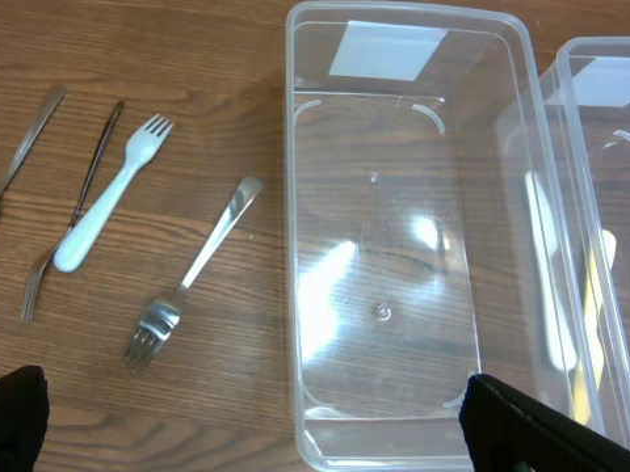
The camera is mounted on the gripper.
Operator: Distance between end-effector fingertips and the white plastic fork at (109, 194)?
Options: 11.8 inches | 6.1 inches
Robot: 11.8 inches
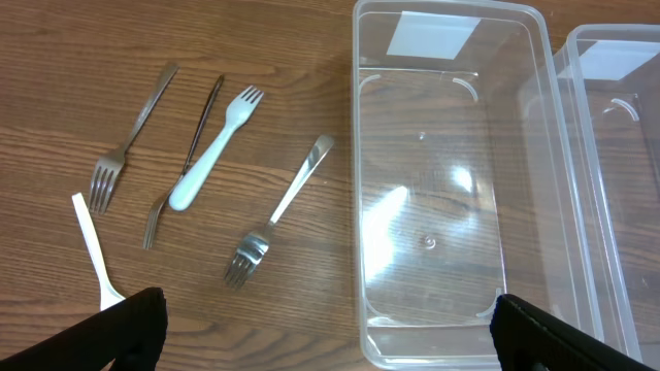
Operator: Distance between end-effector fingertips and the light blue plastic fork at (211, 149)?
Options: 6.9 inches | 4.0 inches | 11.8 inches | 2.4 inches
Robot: 11.8 inches
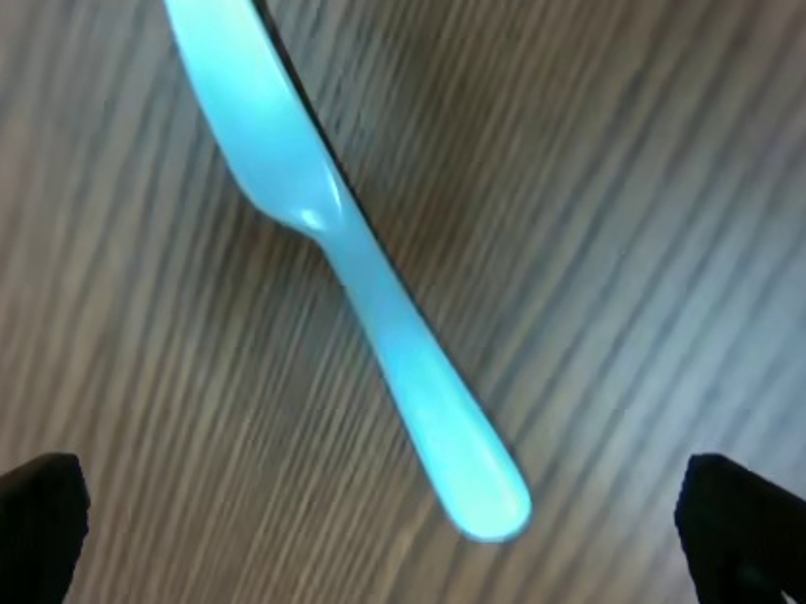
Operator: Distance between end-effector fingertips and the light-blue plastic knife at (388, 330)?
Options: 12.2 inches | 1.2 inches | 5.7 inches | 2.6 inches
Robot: 2.6 inches
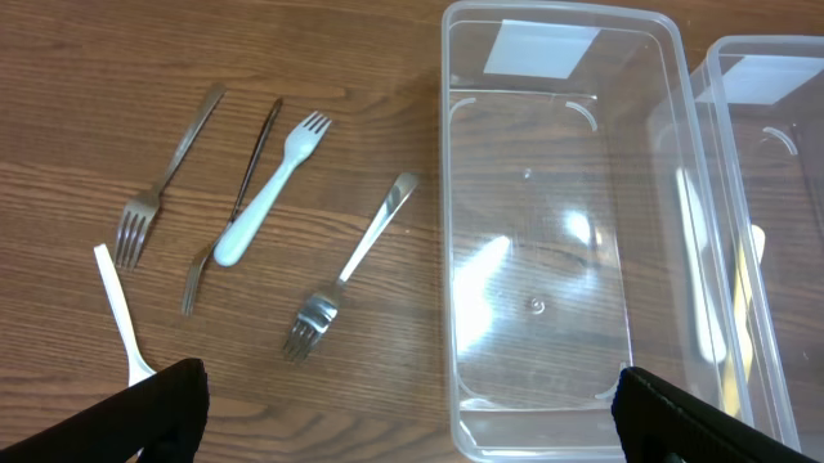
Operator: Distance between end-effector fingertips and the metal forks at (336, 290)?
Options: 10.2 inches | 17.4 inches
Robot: 10.2 inches
